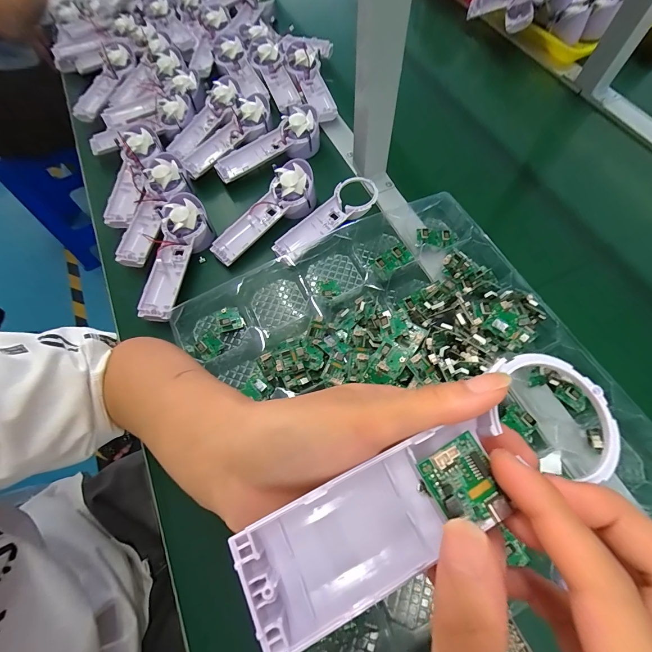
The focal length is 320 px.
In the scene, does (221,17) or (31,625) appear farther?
(221,17)

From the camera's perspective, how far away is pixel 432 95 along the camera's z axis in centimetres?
64.1

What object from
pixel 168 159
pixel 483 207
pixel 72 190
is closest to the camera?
pixel 168 159

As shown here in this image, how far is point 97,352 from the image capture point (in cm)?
28.6

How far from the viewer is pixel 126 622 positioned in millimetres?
328

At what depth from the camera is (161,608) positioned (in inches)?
14.41

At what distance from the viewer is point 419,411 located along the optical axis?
134mm

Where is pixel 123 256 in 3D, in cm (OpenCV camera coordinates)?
(-26.7, -9.2, 42.4)

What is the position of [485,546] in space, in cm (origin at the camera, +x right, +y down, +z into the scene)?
(5.2, 7.2, 10.5)

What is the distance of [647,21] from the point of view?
18.09 inches

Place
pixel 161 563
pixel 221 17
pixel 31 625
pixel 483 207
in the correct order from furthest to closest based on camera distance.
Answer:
pixel 483 207 → pixel 221 17 → pixel 161 563 → pixel 31 625

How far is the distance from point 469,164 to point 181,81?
0.622 metres

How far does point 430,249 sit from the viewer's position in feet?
1.397

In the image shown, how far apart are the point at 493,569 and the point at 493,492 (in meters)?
0.035

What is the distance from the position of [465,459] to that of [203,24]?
868 millimetres

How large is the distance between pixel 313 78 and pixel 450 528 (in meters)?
0.696

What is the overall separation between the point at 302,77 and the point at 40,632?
769 mm

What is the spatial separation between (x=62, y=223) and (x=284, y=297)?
118.8 cm

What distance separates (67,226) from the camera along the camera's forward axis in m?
1.154

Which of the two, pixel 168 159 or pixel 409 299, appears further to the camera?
pixel 168 159

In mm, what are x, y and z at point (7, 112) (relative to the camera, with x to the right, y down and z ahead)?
(-781, -524, 787)

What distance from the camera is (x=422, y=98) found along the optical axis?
641 mm

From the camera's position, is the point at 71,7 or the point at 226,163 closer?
the point at 226,163
